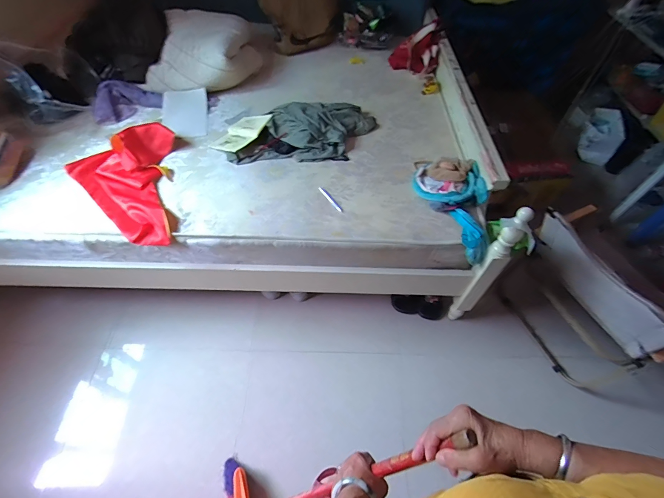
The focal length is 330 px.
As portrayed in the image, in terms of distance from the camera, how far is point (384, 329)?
144.8 cm

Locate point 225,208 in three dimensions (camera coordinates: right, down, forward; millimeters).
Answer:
(-376, -142, 1171)

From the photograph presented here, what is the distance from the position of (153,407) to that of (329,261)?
3.002 feet

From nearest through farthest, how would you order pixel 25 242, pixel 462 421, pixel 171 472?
pixel 462 421 < pixel 25 242 < pixel 171 472

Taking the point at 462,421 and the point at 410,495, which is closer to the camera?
the point at 462,421

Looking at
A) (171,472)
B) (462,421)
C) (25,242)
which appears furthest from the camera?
(171,472)

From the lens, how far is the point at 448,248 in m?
1.081

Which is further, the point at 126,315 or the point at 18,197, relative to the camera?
the point at 126,315

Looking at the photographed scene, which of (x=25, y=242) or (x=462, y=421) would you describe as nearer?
(x=462, y=421)

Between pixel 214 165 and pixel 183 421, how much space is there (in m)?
0.990

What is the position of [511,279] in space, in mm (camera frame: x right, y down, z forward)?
(760, 130, 1405)

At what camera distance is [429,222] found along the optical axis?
3.716ft

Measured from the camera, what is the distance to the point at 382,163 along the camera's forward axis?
4.325 ft

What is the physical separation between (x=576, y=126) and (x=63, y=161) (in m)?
2.370

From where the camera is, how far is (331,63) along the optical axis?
5.711 feet

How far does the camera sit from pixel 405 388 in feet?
4.563

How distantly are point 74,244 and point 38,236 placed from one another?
9.7 cm

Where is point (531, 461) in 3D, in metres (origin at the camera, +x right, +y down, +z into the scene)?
(0.227, 0.242, 0.377)

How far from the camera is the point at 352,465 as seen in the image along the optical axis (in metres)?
0.548

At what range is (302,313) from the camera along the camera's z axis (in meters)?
1.505

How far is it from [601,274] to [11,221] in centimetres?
185.4

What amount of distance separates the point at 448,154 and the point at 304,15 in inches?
40.57

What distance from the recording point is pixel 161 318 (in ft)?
4.781
